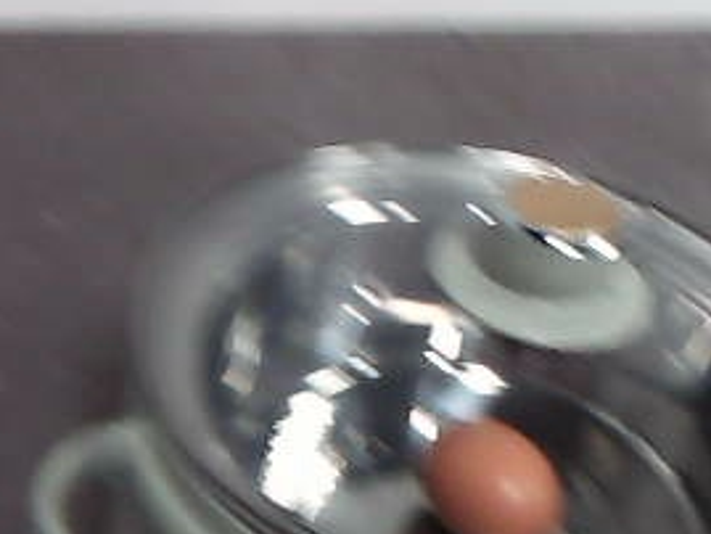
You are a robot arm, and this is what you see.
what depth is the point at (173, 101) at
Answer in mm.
771 mm.

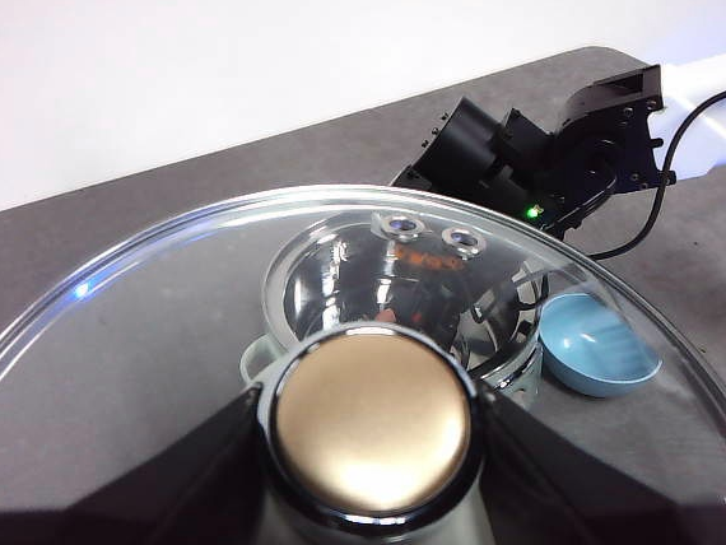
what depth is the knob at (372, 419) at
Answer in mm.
104 mm.

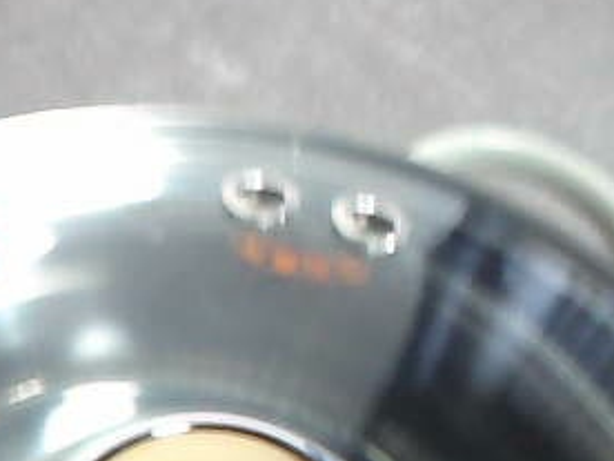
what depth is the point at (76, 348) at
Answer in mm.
216 mm.

